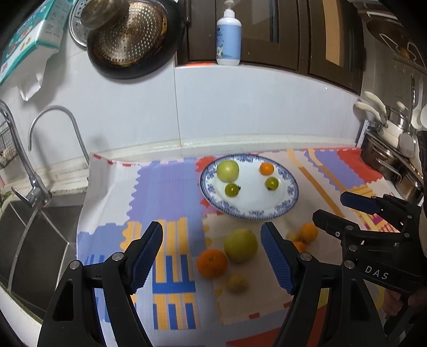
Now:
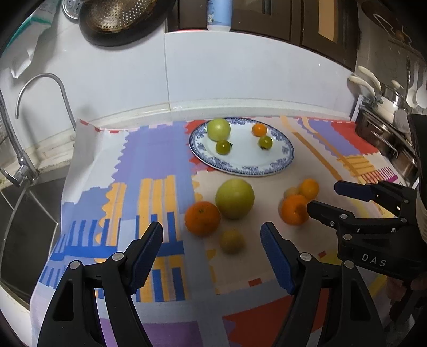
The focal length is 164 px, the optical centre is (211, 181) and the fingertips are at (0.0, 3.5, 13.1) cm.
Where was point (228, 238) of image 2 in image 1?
[234, 282]
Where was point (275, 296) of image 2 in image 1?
[270, 327]
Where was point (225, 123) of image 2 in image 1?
[234, 165]
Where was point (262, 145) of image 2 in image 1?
[268, 187]
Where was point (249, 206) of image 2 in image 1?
[253, 252]
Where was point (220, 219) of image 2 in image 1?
[227, 263]
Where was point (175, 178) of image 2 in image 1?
[187, 220]
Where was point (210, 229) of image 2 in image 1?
[219, 273]
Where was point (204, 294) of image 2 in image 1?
[211, 324]
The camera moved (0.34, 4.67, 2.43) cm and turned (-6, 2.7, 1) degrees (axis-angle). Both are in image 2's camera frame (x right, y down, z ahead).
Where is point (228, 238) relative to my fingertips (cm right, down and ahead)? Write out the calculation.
In image 1: (234, 282)
Lens distortion: too large to triangulate
Estimated depth ≈ 16.8 cm
Right of the camera ≈ 1.8 cm
Down from the camera ≈ 6.2 cm
Offset = (right, down, depth) - fingertips = (1.8, 6.2, 16.8) - (0.0, 3.5, 13.1) = (1.8, 2.7, 3.7) cm
Between the fingers? no
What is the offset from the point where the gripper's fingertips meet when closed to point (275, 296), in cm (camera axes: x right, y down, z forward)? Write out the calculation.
In image 1: (270, 327)
Lens distortion: too large to triangulate
Estimated depth ≈ 13.6 cm
Right of the camera ≈ 6.9 cm
Down from the camera ≈ 12.4 cm
Offset = (right, down, depth) - fingertips = (6.9, 12.4, 13.6) - (0.0, 3.5, 13.1) = (6.9, 8.9, 0.5) cm
Between the fingers? no
